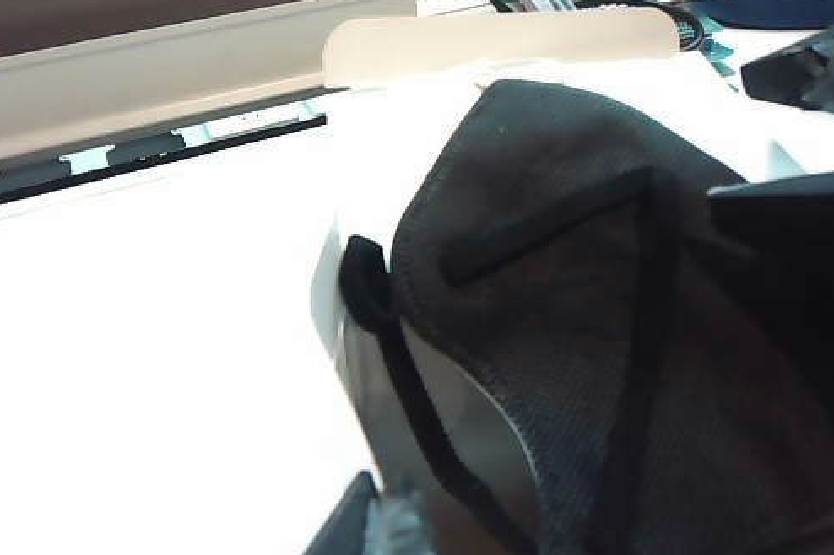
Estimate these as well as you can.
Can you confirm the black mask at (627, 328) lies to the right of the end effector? Yes.
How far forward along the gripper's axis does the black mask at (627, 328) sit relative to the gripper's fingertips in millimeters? 54 millimeters.
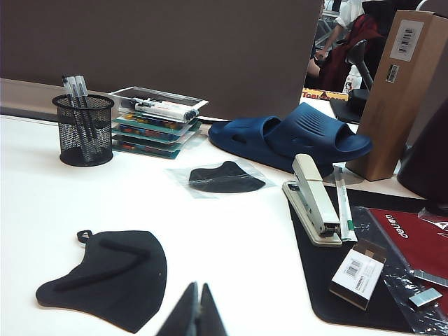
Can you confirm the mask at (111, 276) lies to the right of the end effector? No.
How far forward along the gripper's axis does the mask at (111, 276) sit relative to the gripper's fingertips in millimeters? 147 millimeters.
